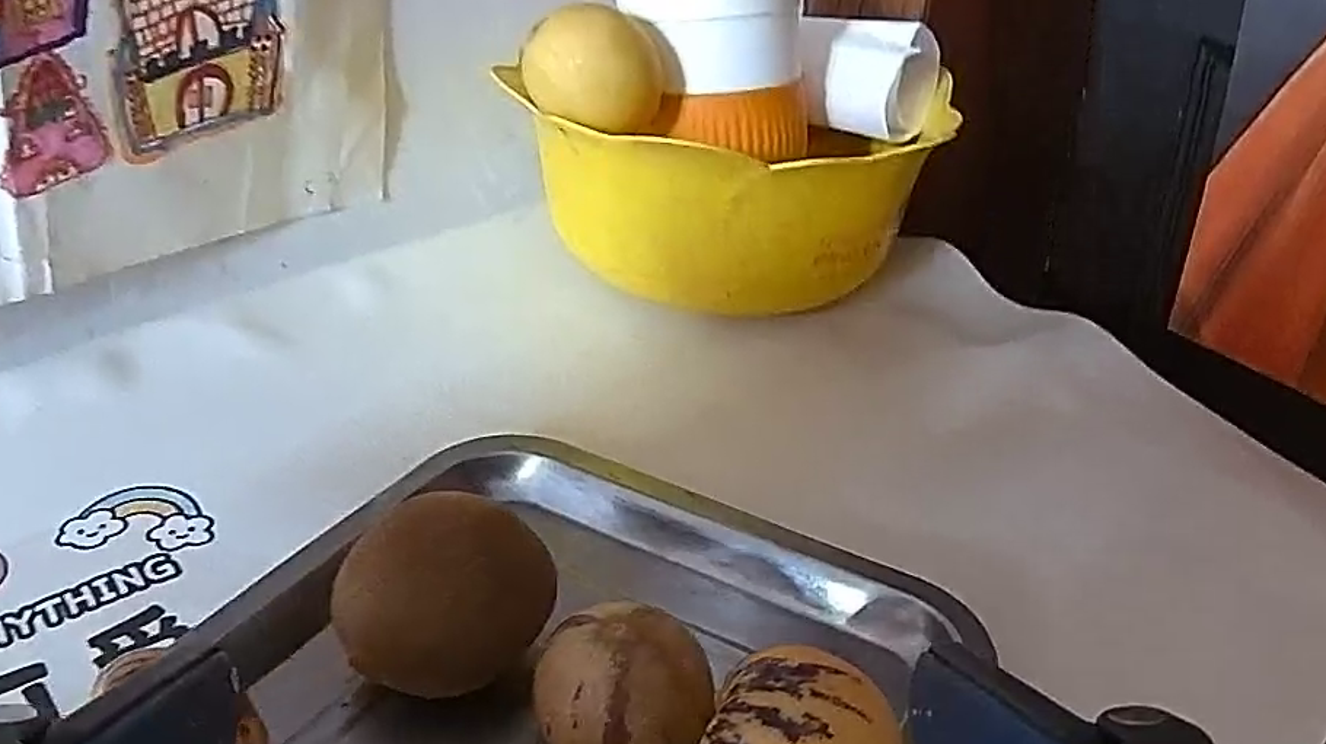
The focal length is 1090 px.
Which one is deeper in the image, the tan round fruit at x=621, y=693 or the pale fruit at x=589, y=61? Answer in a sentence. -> Given the pale fruit at x=589, y=61 and the tan round fruit at x=621, y=693, the farther one from the lens is the pale fruit.
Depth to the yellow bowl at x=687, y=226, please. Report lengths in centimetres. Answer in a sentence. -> In this image, the depth of the yellow bowl at x=687, y=226 is roughly 45.2 centimetres.
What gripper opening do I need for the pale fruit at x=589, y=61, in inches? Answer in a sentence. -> The width of the pale fruit at x=589, y=61 is 2.3 inches.
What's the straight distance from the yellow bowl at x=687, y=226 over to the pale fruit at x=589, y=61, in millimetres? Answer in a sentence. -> Going straight from the yellow bowl at x=687, y=226 to the pale fruit at x=589, y=61 covers 80 millimetres.
